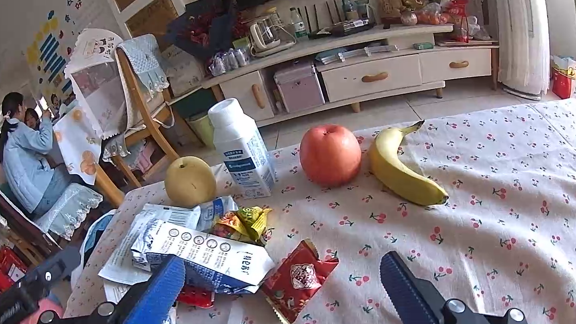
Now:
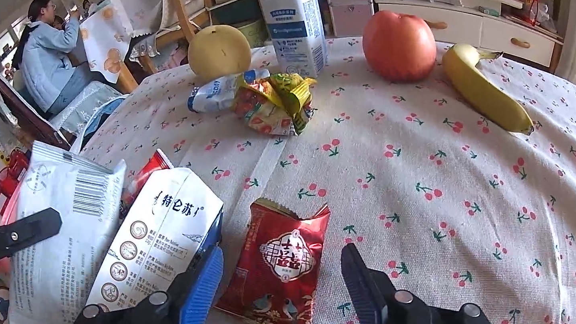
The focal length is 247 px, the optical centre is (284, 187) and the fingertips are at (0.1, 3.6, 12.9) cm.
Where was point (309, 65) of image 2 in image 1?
[262, 187]
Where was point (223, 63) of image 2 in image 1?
[194, 194]
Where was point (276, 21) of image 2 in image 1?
[229, 159]
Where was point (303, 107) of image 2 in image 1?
[261, 235]
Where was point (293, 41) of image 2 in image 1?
[245, 173]
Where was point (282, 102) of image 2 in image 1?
[246, 230]
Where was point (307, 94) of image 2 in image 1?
[263, 226]
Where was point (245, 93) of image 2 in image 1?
[219, 227]
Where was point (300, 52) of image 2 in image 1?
[253, 180]
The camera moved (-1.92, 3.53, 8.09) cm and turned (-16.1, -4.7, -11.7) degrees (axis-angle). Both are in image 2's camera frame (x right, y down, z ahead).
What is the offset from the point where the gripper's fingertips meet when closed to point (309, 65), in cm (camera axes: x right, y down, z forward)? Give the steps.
In image 1: (262, 187)
Lens distortion: too large to triangulate
Depth ≈ 23.6 cm
Right of the camera ≈ 2.6 cm
Down from the camera ≈ -12.9 cm
Offset = (right, down, depth) - fingertips = (2.6, -12.9, 23.6) - (0.1, 3.6, 12.9) = (2.5, -16.5, 10.7) cm
Between the fingers? no
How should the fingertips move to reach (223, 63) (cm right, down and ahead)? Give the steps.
In image 1: (194, 194)
Lens distortion: too large to triangulate
Depth ≈ 25.7 cm
Right of the camera ≈ -7.2 cm
Down from the camera ≈ -14.5 cm
Offset = (right, down, depth) - fingertips = (-7.2, -14.5, 25.7) - (0.1, 3.6, 12.9) = (-7.3, -18.1, 12.8) cm
Between the fingers? no
